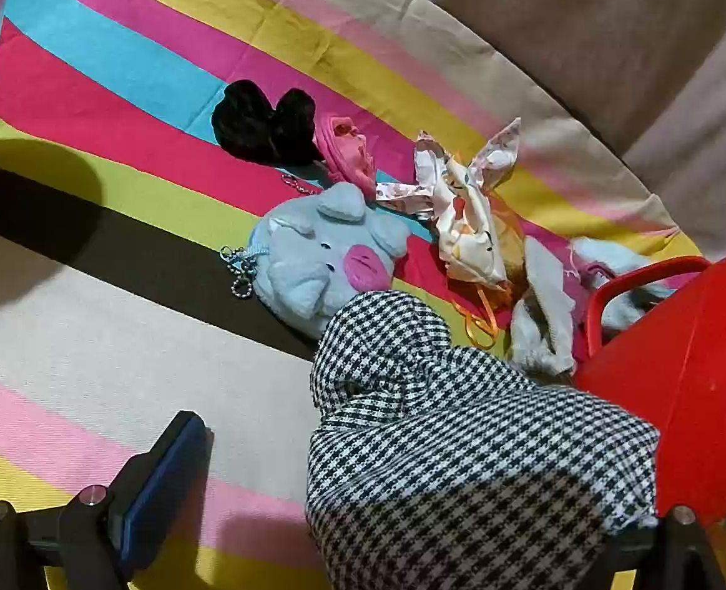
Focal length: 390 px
I want to know how far the pale blue cloth seen at (540, 298) is from the camera. Use mm. Answer in a sentence.
Answer:
The pale blue cloth seen at (540, 298) is at a depth of 232 mm.
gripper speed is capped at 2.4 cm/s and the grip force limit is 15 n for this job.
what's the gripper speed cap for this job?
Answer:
the gripper speed is capped at 2.4 cm/s.
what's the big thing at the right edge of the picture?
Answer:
it's a smooth red object with a curved handle, a bit like a bucket or container.
Looking at this photo, what's the depth of the spot at pixel (169, 496)? Use mm. Answer in a sentence.
Answer:
The z-distance from the camera to the spot at pixel (169, 496) is 79 mm.
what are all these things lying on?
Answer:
they're on a fabric with wide, colourful stripes.
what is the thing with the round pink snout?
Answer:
it's a light blue plush pig with a little ball chain.
